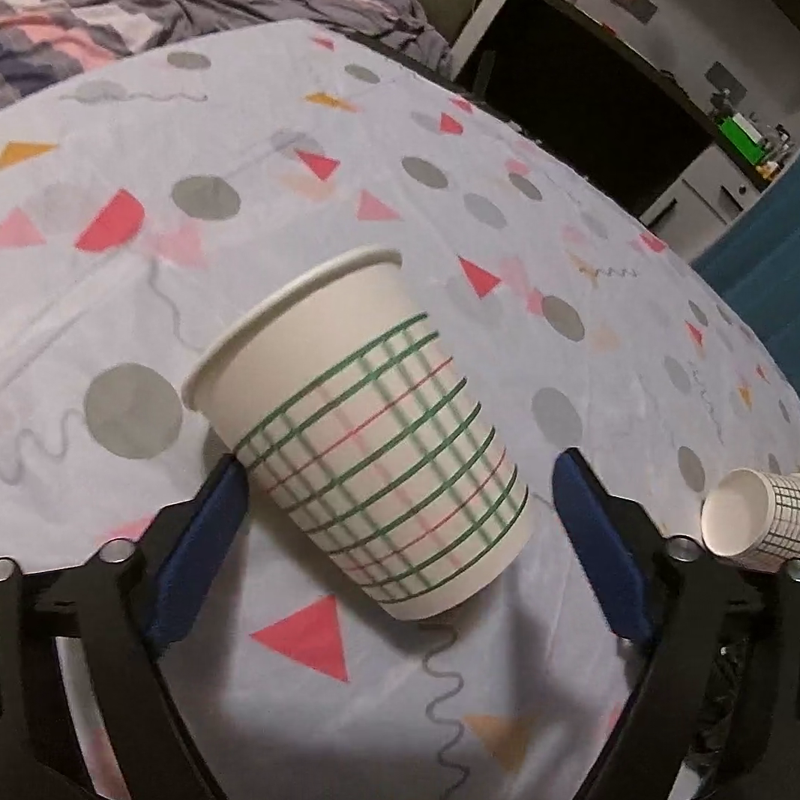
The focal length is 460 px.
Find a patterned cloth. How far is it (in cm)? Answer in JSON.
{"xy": [8, 319], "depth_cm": 11.0}
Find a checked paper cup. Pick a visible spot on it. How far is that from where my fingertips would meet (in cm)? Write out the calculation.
Where the fingertips would meet: pixel (400, 460), depth ~ 13.1 cm
Checked paper cup: pixel (341, 402), depth ~ 8.7 cm
Ahead = object depth - fingertip depth = 8.7 - 13.1 = -4.4 cm
Right of the fingertips ~ -1.1 cm
Down from the fingertips ~ -2.3 cm
Total distance = sqrt(ahead**2 + right**2 + down**2) = sqrt((-4.4)**2 + (-1.1)**2 + (-2.3)**2) = 5.1 cm
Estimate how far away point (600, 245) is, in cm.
34.3
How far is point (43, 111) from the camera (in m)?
0.162
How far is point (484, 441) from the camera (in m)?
0.102
